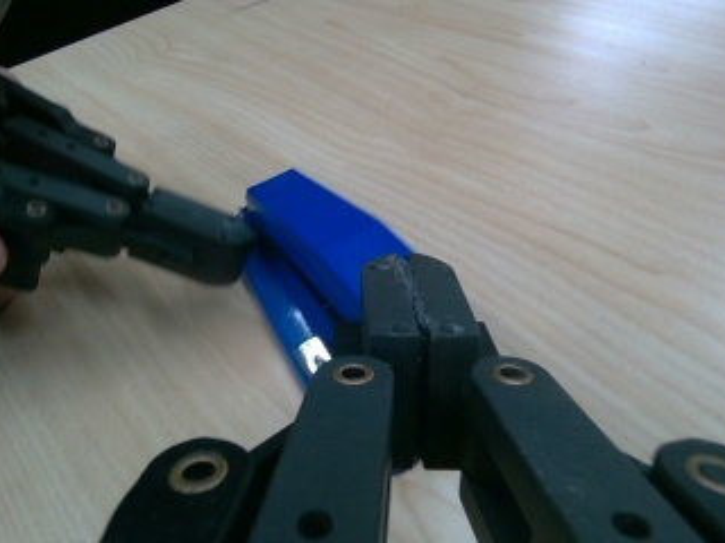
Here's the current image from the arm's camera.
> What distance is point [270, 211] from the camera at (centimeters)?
The depth is 18.4 cm.
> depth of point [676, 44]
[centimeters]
I'd estimate 31.3 cm.
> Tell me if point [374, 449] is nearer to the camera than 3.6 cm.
No
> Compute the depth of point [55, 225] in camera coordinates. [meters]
It's about 0.150 m away.
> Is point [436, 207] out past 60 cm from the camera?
No
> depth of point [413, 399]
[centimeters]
The camera is 8.0 cm from point [413, 399].
